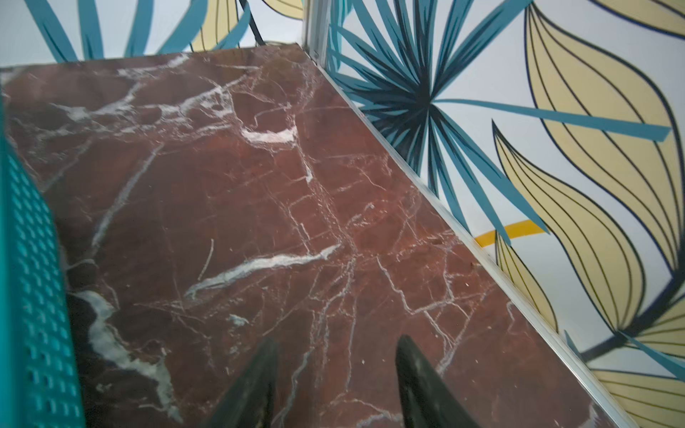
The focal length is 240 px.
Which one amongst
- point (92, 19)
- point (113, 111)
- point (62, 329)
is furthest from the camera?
point (92, 19)

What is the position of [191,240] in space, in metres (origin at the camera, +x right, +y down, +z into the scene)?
(-0.125, 0.024, 0.206)

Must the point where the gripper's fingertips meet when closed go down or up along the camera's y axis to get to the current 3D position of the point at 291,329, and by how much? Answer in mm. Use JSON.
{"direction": "down", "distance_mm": 34}

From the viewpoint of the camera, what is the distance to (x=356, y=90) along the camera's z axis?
402 mm

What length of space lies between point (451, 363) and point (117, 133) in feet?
1.240

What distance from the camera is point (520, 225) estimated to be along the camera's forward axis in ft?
0.827

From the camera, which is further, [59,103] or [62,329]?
[59,103]

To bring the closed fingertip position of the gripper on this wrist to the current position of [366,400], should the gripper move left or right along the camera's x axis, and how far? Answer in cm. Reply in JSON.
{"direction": "right", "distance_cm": 2.0}

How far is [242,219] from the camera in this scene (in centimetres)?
22.6

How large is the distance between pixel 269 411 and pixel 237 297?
0.385 ft

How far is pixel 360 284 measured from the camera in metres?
0.213

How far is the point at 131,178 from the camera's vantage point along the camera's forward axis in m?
0.227

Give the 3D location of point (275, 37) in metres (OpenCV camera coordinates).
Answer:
(-0.110, -0.294, 0.437)

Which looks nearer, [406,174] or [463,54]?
[463,54]

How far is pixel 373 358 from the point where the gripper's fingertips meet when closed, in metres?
0.107

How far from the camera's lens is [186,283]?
7.41 inches

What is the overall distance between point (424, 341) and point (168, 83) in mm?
400

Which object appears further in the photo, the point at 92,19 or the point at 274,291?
the point at 92,19

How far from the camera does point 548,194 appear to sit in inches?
8.76

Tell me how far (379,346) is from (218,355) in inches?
4.67

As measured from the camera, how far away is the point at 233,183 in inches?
9.68

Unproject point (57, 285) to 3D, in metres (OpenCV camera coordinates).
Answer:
(-0.188, 0.047, 0.161)

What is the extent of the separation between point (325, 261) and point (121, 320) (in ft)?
0.499

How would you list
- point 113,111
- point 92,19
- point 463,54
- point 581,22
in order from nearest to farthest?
point 581,22 → point 463,54 → point 113,111 → point 92,19

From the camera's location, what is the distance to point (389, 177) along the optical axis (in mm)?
291

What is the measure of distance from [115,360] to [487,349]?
276mm

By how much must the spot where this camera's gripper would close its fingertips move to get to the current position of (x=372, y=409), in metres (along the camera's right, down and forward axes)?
(0.024, 0.078, 0.072)
